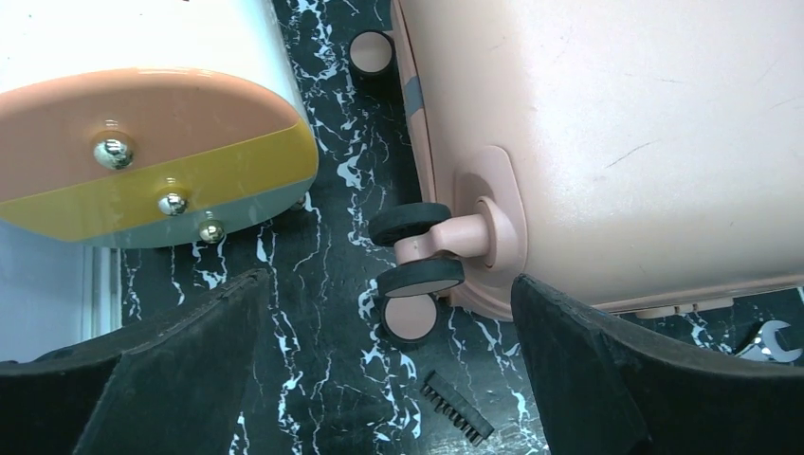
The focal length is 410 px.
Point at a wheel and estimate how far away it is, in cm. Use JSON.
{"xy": [406, 222], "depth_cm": 24.0}
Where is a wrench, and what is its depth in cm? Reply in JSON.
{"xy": [763, 350], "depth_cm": 41.7}
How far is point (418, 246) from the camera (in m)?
0.243
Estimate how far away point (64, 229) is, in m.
0.314
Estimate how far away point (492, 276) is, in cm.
25.7
